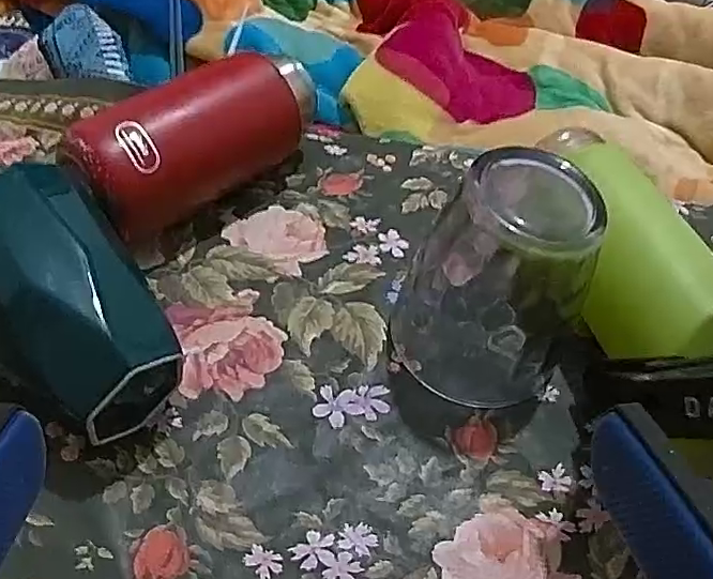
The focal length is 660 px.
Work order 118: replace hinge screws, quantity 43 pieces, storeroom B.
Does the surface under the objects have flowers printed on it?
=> Yes, it does.
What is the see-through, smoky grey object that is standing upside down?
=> A cup or tumbler.
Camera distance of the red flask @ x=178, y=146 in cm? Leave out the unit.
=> 26.7
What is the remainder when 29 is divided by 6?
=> The remainder is 5, because 6 times 4 is 24 and 29 minus 24 is 5.
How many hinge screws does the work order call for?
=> 43 pieces
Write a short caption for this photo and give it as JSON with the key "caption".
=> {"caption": "Cups and bottles on a dark floral surface beside a colourful blanket"}
